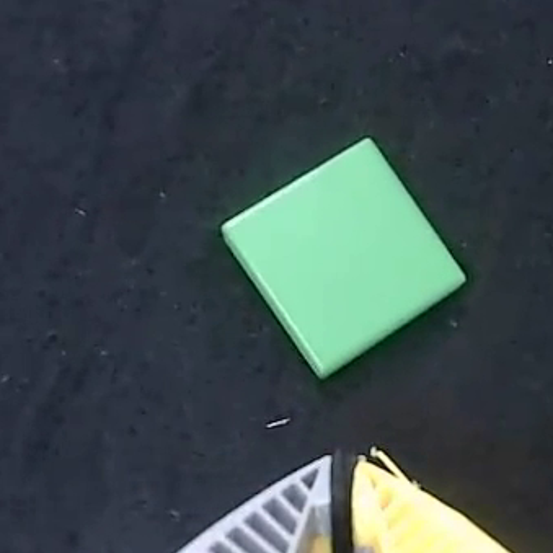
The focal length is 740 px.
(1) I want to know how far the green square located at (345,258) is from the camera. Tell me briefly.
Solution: The depth of the green square located at (345,258) is 0.144 metres.
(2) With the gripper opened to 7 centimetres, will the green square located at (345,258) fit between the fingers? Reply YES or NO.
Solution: YES
